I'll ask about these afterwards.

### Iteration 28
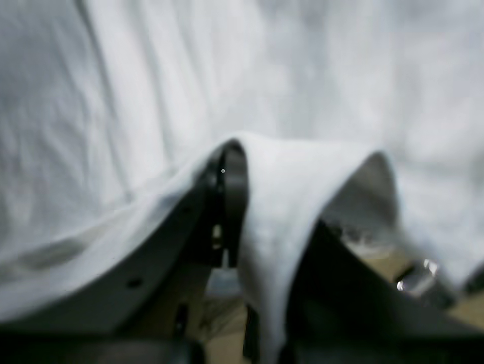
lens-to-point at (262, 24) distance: 197 millimetres
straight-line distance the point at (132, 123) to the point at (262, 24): 128 millimetres
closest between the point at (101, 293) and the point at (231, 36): The point at (101, 293)

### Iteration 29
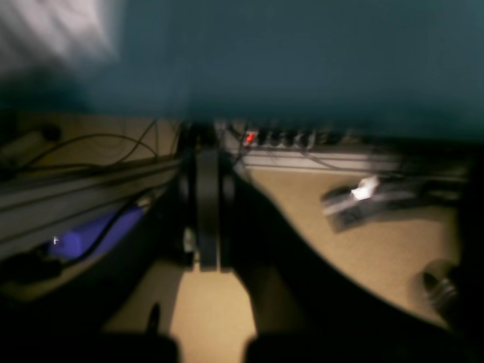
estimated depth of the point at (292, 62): 165 millimetres
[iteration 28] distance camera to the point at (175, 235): 73 millimetres
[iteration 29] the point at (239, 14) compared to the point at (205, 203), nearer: The point at (205, 203)
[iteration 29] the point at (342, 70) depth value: 162 millimetres
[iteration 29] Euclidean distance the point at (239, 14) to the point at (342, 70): 68 millimetres
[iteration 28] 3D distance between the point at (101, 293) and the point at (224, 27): 206 millimetres
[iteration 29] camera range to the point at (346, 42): 158 millimetres
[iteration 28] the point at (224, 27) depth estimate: 206 millimetres
